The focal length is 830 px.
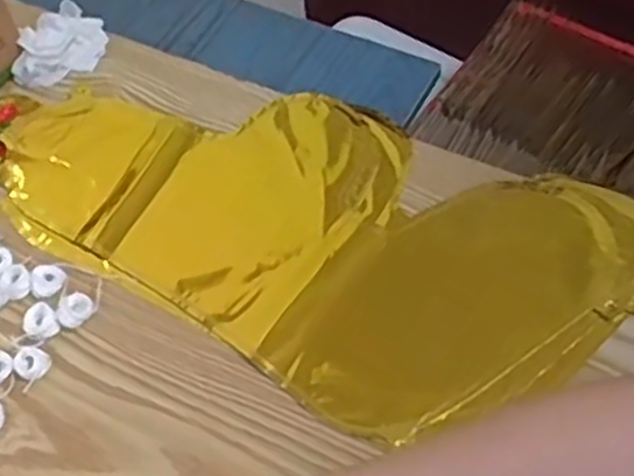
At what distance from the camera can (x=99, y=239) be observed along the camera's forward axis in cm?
55.8

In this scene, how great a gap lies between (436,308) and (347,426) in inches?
3.53

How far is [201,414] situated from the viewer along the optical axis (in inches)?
19.16

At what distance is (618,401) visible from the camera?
0.409m

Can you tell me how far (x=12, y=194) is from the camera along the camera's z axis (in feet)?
1.927

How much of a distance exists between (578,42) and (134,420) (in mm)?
805

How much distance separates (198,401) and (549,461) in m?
0.204

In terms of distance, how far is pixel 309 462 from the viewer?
1.520 ft

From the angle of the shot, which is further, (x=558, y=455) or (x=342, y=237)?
(x=342, y=237)

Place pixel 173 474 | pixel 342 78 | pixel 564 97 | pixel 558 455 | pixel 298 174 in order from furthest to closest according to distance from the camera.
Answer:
pixel 564 97
pixel 342 78
pixel 298 174
pixel 173 474
pixel 558 455

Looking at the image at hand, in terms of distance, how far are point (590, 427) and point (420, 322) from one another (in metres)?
0.128

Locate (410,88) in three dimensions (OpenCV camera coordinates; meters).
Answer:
(0.079, -0.127, 0.699)

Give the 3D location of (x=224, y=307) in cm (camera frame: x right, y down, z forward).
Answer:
(-5.8, 4.4, 52.5)

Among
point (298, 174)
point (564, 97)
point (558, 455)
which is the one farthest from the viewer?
point (564, 97)

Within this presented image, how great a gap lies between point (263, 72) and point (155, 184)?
0.683 feet

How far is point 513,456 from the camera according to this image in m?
0.406

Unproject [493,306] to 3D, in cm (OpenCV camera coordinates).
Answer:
(10.9, 4.2, 50.7)

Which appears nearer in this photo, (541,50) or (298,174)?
(298,174)

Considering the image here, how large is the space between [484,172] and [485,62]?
0.484 metres

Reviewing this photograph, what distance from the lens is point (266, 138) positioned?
0.598 meters

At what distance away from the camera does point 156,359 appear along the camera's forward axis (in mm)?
508

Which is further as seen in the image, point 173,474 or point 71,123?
point 71,123

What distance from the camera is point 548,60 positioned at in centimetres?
100.3
